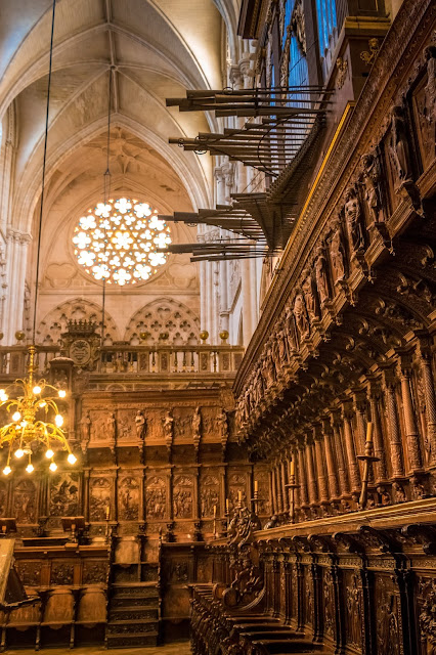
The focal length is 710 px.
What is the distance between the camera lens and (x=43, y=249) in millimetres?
30625

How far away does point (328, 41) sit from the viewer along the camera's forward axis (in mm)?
9109

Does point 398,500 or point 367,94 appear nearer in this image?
point 367,94

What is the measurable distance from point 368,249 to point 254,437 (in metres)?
8.55

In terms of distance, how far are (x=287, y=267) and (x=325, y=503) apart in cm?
292

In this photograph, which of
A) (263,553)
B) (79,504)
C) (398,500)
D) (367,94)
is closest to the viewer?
(367,94)

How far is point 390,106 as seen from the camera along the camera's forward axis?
15.4 feet

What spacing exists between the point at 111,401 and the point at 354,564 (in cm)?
1042

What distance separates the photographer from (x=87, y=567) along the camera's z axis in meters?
12.2

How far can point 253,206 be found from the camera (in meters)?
10.6

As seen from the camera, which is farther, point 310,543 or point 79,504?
point 79,504

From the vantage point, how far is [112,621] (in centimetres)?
1127

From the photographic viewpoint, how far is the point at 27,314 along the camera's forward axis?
28.5 metres

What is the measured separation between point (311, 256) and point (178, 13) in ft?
61.1

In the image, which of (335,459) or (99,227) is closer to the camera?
(335,459)

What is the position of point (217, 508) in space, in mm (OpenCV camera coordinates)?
(-10, 3617, 14273)

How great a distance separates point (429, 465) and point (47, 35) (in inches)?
833

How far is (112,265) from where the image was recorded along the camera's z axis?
100ft

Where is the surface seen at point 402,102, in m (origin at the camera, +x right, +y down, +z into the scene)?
(1.12, -1.37, 4.33)

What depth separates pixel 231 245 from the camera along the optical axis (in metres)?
12.0

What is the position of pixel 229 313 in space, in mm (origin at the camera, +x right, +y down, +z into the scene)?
(403, -473, 24406)

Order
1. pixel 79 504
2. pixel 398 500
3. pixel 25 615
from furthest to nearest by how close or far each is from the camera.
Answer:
pixel 79 504 > pixel 25 615 > pixel 398 500

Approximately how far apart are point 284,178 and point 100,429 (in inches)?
276
